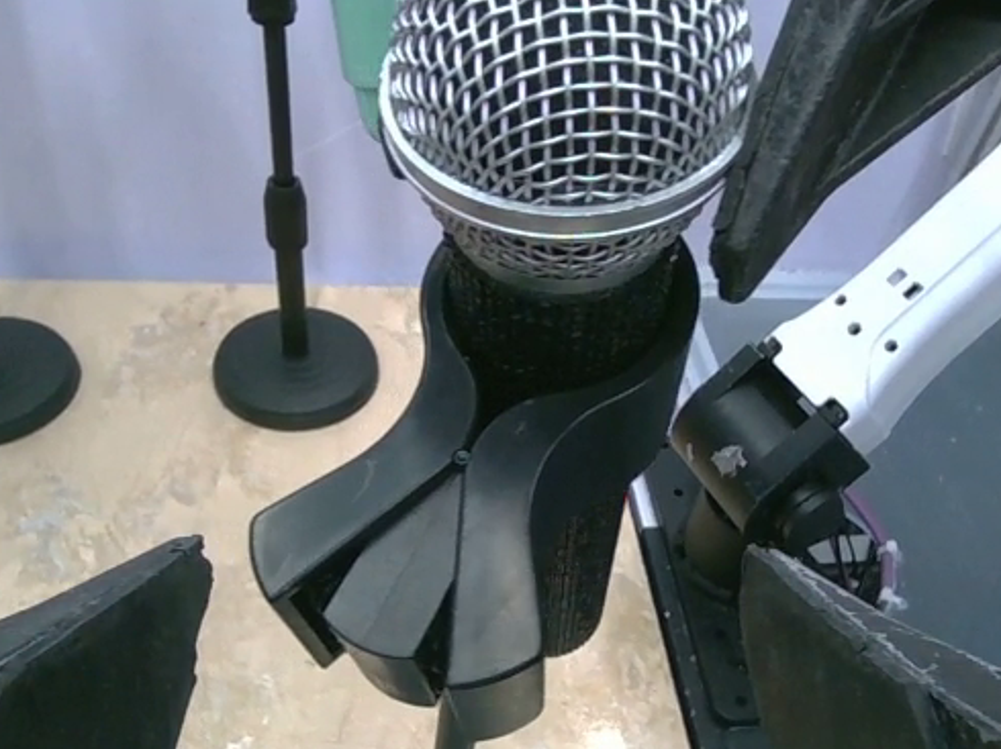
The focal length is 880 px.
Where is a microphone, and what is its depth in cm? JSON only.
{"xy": [570, 60], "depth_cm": 10.1}
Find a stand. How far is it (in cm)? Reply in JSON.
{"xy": [295, 358], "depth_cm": 58.8}
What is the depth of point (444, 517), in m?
0.14
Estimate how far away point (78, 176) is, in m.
0.62
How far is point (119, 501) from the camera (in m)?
0.51
